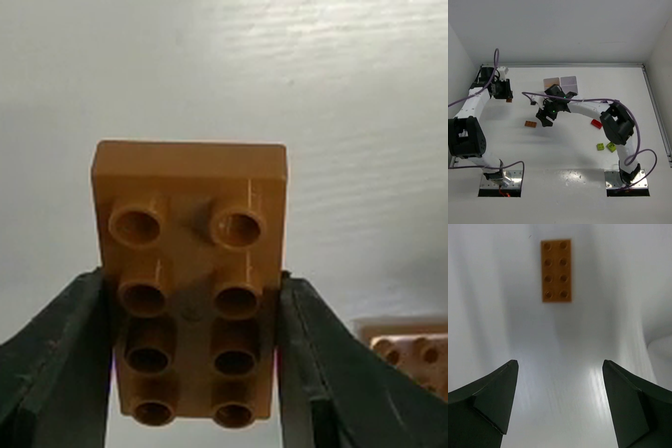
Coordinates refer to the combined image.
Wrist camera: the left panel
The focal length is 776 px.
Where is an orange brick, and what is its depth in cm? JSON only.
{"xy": [193, 239], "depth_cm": 13.3}
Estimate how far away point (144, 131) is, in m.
0.276
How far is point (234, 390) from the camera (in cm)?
15.2
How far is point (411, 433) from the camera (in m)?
0.074
